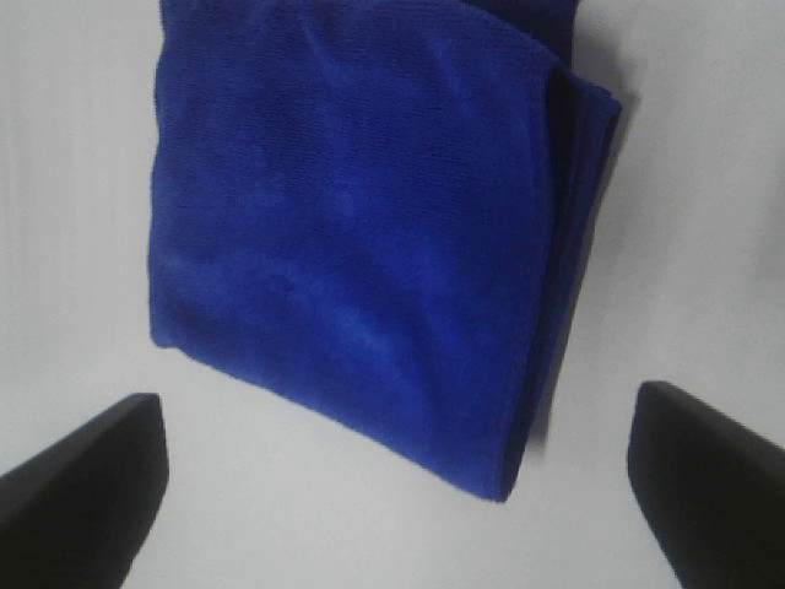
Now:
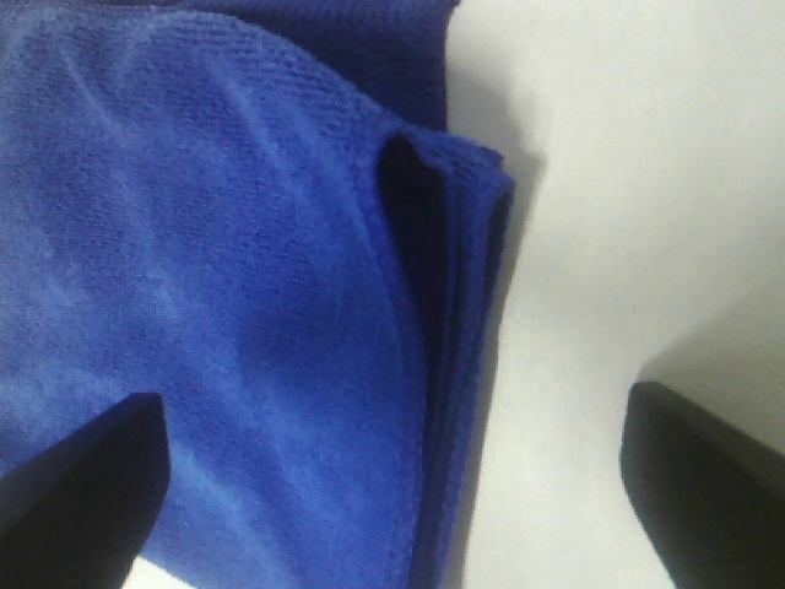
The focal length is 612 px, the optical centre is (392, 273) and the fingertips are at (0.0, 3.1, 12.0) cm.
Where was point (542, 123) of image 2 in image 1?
[638, 73]
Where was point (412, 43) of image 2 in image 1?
[553, 16]
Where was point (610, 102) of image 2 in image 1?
[686, 59]
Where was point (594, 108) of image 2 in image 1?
[675, 63]
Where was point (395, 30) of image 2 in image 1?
[540, 8]
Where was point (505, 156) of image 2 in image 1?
[612, 93]
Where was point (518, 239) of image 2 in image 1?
[616, 152]
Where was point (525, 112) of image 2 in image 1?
[627, 64]
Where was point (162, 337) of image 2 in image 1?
[339, 229]
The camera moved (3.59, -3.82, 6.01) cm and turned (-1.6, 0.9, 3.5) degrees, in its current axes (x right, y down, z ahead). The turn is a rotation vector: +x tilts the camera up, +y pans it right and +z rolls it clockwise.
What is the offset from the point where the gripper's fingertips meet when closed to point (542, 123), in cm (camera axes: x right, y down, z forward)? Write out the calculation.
In image 1: (638, 73)
Lens distortion: small
Corrected for the turn = (638, 73) rotated by (1.6, -0.9, -3.5) degrees = (616, 41)
Parallax in y = 41 - 123 = -82 px
Pixels from centre = 41 - 273 = -232 px
Depth = (focal length · move down - pixels from centre · move ahead) / parallax = (612 · (-3.82) - (-232) · 6.01) / (-82) = (-2337.84 - (-1394.32)) / (-82) = -943.52 / (-82) = 11.5 cm
Right of the camera = (x - centre x) · depth / focal length = (542 - 392) · 11.5 / 612 = 2.8 cm
Down from the camera = (y - centre y) · depth / focal length = (123 - 273) · 11.5 / 612 = -2.8 cm
From the fingertips = (right, down, depth) - fingertips = (2.8, -2.8, 11.5) - (0.0, 3.1, 12.0) = (2.8, -5.9, -0.5) cm
Between the fingers? no
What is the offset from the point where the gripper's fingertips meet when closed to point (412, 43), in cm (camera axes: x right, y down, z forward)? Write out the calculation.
In image 1: (553, 16)
Lens distortion: small
Corrected for the turn = (553, 16) rotated by (1.6, -0.9, -3.5) degrees = (528, -13)
Parallax in x = 528 - 412 = 116 px
Pixels from centre = 528 - 392 = 136 px
Depth = (focal length · move right - pixels from centre · move ahead) / parallax = (612 · 3.59 - 136 · 6.01) / 116 = (2197.08 - 817.36) / 116 = 1379.72 / 116 = 11.9 cm
Right of the camera = (x - centre x) · depth / focal length = (412 - 392) · 11.9 / 612 = 0.4 cm
Down from the camera = (y - centre y) · depth / focal length = (43 - 273) · 11.9 / 612 = -4.5 cm
From the fingertips = (right, down, depth) - fingertips = (0.4, -4.5, 11.9) - (0.0, 3.1, 12.0) = (0.4, -7.6, -0.1) cm
Between the fingers? no
